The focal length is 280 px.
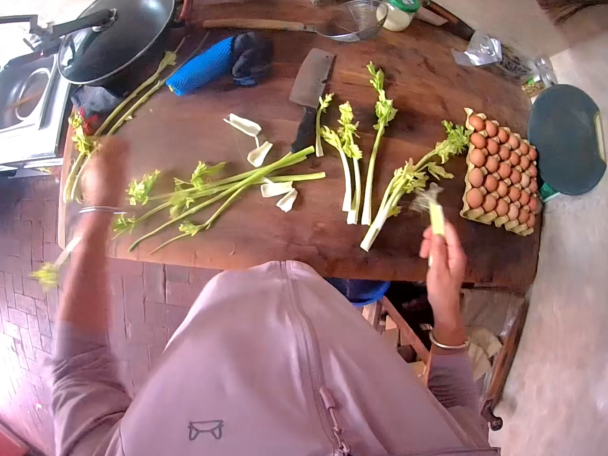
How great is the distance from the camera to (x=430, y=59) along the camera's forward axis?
64.8 centimetres

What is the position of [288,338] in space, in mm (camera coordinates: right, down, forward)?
(-14, 109, 266)

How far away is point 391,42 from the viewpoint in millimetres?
616

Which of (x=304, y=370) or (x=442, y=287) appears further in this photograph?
(x=442, y=287)

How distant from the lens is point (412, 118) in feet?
2.094

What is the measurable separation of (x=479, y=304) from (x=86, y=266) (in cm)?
91.5

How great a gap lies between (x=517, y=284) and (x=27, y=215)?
2482 millimetres

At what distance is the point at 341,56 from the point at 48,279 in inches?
32.82

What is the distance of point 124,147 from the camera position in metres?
0.536

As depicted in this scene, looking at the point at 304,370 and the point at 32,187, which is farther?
the point at 32,187

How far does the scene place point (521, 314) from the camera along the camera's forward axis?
707 mm

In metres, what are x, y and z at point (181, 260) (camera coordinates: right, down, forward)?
(-0.261, 0.070, 0.566)

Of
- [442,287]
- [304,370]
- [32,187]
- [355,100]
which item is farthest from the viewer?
[32,187]

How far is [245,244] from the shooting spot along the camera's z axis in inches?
22.79

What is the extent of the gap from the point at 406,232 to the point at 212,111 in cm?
50.8

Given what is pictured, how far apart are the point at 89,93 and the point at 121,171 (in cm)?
25.4

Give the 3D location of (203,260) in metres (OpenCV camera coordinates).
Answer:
(-0.213, 0.068, 0.572)

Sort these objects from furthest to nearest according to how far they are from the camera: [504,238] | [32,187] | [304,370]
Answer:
[32,187], [504,238], [304,370]

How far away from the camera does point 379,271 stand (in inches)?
24.30

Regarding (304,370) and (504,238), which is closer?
(304,370)

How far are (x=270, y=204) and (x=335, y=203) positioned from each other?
13.8cm

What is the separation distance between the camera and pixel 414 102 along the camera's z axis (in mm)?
627

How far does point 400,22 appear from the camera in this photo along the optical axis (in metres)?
0.583
